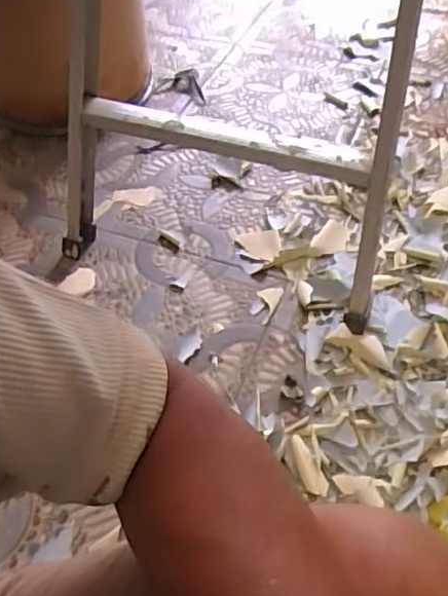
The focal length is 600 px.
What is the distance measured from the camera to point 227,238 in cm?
111.3

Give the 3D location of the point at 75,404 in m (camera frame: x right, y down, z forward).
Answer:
(-0.071, 0.051, 0.288)

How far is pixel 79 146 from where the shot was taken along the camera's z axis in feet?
3.337

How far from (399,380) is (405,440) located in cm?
9.9

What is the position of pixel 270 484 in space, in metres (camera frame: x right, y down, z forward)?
(0.024, 0.094, 0.304)

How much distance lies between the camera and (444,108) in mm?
1398

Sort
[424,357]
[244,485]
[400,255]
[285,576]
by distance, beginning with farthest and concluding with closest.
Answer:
[400,255]
[424,357]
[244,485]
[285,576]

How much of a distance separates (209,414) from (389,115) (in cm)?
57.3

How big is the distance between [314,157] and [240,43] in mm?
886

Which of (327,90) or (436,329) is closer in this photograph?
(436,329)

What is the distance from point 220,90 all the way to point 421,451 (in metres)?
0.999

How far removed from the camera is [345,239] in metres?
1.093

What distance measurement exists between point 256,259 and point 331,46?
2.675 ft

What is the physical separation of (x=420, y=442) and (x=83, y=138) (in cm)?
70.4

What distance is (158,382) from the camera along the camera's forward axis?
33.9cm

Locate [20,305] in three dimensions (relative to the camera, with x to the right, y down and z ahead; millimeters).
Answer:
(-94, 3, 279)

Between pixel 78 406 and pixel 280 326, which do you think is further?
pixel 280 326

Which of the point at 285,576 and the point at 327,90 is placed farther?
the point at 327,90

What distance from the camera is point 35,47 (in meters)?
1.214

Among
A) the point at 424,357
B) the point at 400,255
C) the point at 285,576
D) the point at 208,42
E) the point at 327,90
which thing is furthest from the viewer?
the point at 208,42

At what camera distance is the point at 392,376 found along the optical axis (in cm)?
90.4

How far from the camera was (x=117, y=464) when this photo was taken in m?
0.314

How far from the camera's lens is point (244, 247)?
109.4 cm
